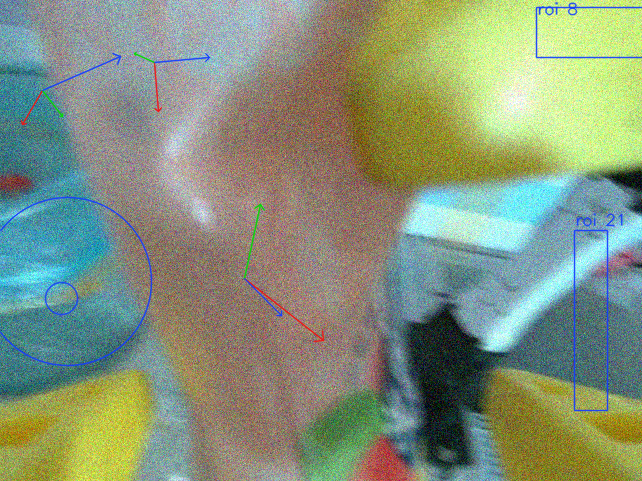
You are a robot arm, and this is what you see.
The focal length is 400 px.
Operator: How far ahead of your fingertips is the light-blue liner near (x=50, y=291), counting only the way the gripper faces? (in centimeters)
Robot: Roughly 19.1 cm
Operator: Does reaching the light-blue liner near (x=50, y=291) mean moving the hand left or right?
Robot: Left
